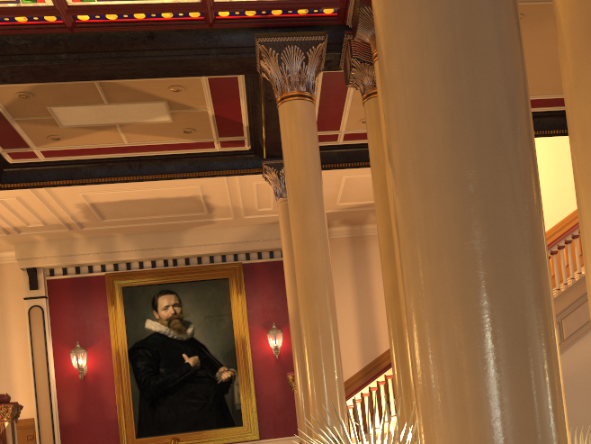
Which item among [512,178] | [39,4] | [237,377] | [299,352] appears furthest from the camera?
[237,377]

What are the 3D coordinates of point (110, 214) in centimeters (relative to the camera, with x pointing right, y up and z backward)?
(-310, 6, -1415)

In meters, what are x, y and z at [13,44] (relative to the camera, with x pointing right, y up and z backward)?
(-2.55, 1.54, -8.14)

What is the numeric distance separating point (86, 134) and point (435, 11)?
920cm

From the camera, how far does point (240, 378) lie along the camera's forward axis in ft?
49.4

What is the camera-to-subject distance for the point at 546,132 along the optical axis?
10900mm

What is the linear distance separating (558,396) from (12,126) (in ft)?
31.1

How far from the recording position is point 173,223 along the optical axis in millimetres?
14965

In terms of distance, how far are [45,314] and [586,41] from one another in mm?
13837

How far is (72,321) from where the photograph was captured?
50.3ft

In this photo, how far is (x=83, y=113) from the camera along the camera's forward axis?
9.99 m

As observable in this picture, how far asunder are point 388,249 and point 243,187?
20.1ft

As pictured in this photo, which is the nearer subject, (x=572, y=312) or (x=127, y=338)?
(x=572, y=312)

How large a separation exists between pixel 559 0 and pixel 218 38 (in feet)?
18.4

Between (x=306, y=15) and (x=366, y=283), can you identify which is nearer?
(x=306, y=15)

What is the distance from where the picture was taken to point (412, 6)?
187cm

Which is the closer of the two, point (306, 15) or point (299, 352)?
point (306, 15)

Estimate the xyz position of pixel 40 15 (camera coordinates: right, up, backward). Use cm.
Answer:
(-221, 173, -782)

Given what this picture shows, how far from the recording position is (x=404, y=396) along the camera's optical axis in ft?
23.4

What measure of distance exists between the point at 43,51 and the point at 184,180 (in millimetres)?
4796

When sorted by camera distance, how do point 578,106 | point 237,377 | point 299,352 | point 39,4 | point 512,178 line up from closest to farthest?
point 512,178 < point 578,106 < point 39,4 < point 299,352 < point 237,377

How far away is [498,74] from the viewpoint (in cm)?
180

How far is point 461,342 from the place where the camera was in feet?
5.41
